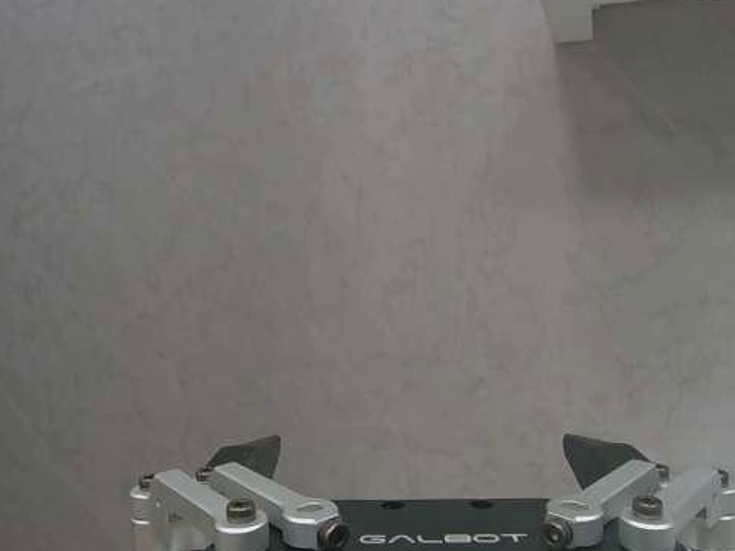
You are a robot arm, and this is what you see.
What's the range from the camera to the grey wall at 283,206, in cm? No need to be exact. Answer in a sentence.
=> The camera sees the grey wall at 283,206 at a depth of 67 centimeters.
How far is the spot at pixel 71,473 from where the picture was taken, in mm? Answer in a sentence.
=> The distance between the lens and the spot at pixel 71,473 is 848 millimeters.
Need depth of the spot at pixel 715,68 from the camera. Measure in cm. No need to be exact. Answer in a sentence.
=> Relative to the camera, the spot at pixel 715,68 sits at a depth of 51 centimeters.
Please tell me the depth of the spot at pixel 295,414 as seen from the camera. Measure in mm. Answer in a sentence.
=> The estimated depth of the spot at pixel 295,414 from the camera is 691 millimeters.
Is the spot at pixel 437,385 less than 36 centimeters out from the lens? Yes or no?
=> no
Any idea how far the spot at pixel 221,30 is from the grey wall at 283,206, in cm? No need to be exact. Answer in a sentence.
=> The real-world distance between the spot at pixel 221,30 and the grey wall at 283,206 is approximately 20 centimeters.
